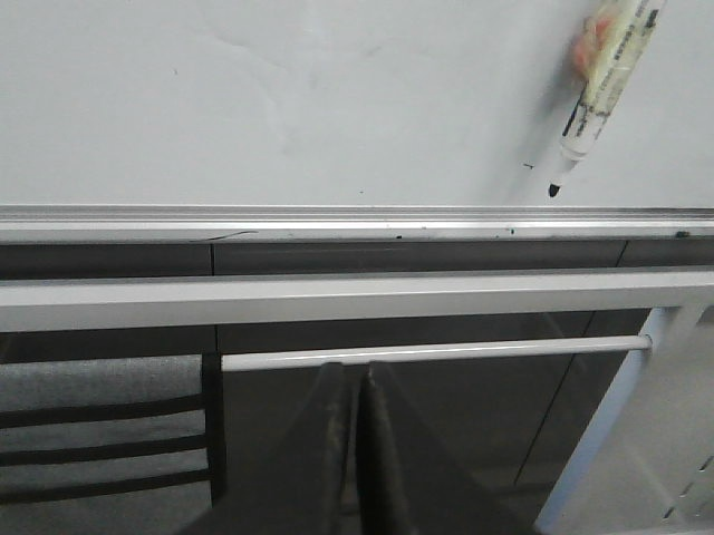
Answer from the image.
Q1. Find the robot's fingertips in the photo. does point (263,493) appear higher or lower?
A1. Lower.

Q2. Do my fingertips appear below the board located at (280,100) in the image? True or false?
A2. True.

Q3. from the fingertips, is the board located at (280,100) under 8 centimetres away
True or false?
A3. False.

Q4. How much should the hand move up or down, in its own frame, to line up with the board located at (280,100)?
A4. Up: 4.7 centimetres.

